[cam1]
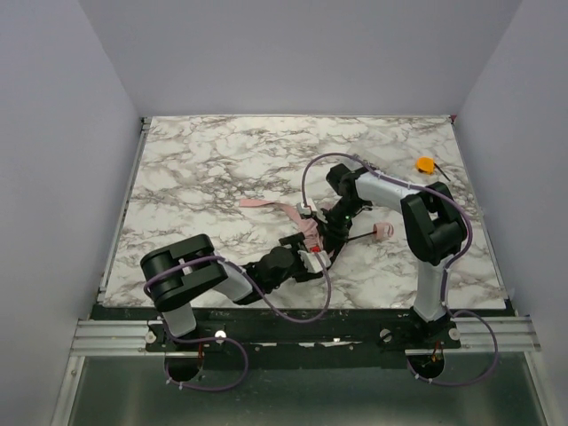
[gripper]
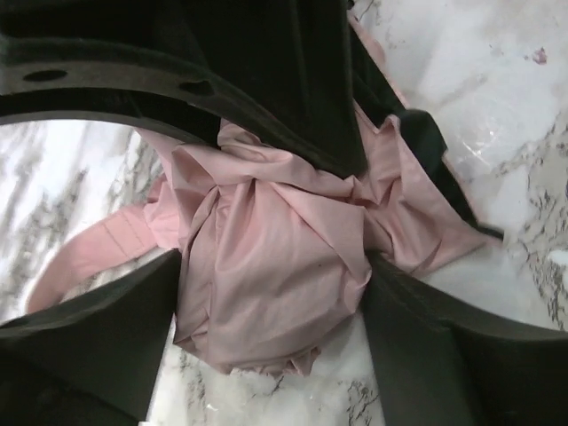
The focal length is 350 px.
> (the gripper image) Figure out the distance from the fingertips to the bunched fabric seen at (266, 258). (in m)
0.038 m
